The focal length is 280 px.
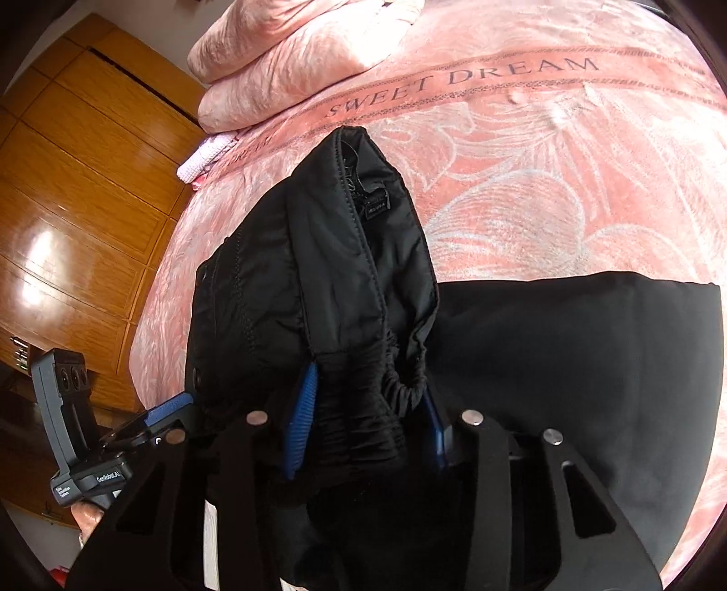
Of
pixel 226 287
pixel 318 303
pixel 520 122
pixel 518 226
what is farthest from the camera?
pixel 520 122

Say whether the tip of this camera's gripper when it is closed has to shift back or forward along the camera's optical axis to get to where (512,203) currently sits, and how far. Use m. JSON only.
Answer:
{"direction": "forward", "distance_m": 0.043}

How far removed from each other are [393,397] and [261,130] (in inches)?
28.84

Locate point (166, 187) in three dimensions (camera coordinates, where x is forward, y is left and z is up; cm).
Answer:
(149.9, 141.3, 78.3)

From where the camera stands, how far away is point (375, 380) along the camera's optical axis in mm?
106

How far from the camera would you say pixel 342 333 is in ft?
0.383

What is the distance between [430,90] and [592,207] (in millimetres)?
258

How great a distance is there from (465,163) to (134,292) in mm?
1939

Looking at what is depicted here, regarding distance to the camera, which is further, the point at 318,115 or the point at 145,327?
the point at 145,327

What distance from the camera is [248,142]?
0.607m

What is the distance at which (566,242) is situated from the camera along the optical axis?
5.54 inches

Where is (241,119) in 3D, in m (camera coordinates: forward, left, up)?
(0.594, 0.339, 0.490)

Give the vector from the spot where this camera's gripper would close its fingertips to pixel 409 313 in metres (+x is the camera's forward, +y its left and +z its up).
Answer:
(0.000, -0.020, 0.029)

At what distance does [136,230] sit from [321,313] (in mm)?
1986

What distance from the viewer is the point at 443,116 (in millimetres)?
243

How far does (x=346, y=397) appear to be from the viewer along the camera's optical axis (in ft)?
0.353

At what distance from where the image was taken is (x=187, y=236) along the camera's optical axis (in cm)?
57.8

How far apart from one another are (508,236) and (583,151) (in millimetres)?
109

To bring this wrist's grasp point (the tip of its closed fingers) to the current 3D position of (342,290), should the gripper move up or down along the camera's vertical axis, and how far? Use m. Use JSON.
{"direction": "up", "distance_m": 0.040}

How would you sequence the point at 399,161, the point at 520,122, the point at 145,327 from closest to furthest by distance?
the point at 520,122, the point at 399,161, the point at 145,327

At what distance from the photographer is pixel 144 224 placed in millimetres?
1390

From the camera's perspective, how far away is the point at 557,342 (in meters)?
0.103

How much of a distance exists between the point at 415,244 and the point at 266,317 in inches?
3.24

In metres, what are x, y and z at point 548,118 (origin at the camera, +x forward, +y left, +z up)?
(0.172, -0.166, 0.162)

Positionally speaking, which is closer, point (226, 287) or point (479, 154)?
point (226, 287)

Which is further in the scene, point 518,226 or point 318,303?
point 518,226

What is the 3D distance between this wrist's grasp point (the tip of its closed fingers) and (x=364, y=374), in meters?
0.022
